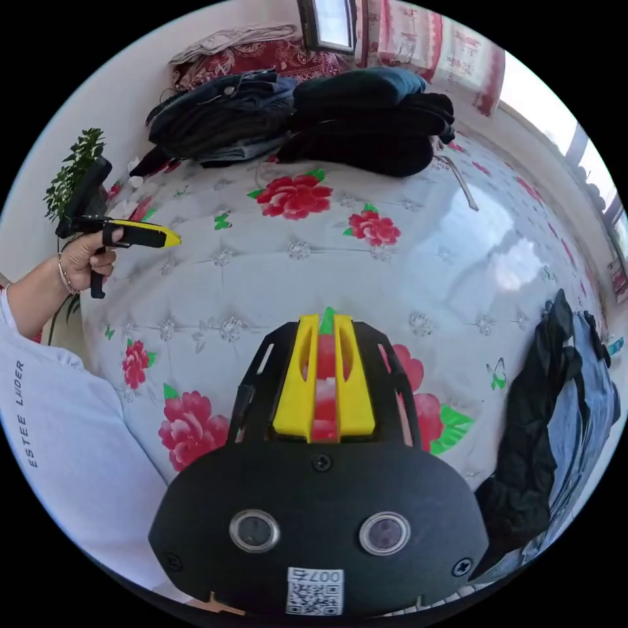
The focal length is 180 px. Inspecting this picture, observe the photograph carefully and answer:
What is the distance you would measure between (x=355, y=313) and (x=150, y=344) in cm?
34.6

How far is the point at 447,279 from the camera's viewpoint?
248 millimetres

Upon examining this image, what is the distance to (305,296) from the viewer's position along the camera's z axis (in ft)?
0.827

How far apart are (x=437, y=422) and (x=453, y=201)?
1.532ft

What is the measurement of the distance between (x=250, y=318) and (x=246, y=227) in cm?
17.8

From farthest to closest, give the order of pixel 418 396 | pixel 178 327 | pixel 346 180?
pixel 346 180, pixel 178 327, pixel 418 396

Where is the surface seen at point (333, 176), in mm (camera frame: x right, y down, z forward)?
(47, -318, 338)

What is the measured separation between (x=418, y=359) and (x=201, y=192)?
59.4 cm

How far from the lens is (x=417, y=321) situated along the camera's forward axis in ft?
0.759

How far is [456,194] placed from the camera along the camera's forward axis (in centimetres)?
31.9

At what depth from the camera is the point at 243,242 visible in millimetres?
291

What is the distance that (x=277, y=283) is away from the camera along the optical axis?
0.261 m

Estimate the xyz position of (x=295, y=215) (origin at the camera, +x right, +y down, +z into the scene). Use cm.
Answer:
(-3.2, -18.9, 30.3)

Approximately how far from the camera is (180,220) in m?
0.331

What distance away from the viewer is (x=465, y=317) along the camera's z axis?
0.747 ft

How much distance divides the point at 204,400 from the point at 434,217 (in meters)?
0.516

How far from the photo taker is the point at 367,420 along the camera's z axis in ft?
0.197

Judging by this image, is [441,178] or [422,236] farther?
[441,178]

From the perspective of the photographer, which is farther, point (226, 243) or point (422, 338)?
point (226, 243)

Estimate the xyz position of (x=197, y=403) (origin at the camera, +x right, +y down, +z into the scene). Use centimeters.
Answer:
(-16.6, 12.0, 21.7)

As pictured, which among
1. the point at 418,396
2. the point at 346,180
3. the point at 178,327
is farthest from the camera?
the point at 346,180

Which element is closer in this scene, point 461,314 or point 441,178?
point 461,314

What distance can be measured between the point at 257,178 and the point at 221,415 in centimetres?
49.0
